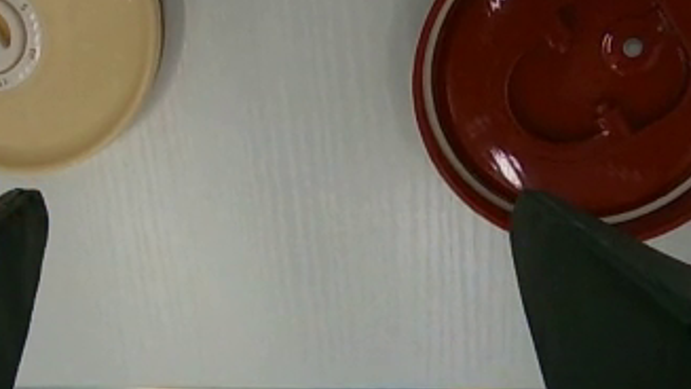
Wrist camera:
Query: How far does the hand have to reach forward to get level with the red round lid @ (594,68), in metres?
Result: 0.110 m ahead.
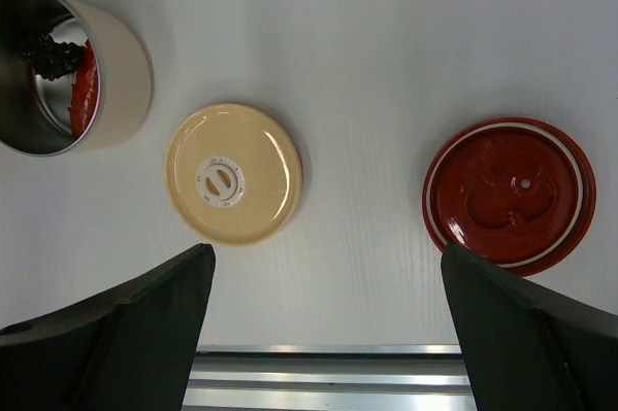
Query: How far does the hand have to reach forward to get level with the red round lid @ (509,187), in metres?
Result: 0.114 m ahead.
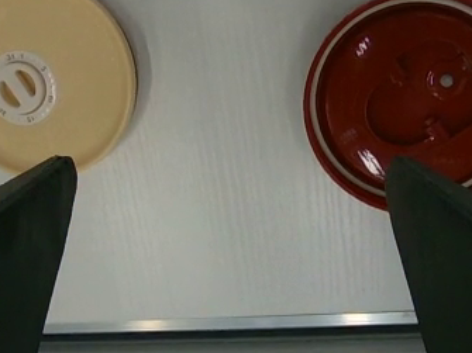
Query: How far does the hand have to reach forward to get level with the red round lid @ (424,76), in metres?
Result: 0.112 m ahead.
